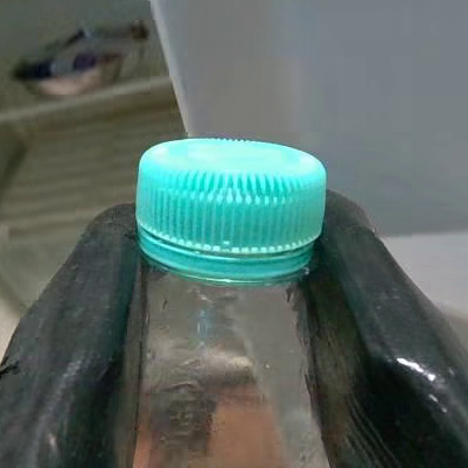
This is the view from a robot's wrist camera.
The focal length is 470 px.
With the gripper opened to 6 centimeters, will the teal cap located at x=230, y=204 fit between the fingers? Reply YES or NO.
YES
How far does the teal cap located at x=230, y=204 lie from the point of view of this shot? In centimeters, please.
6.5 centimeters
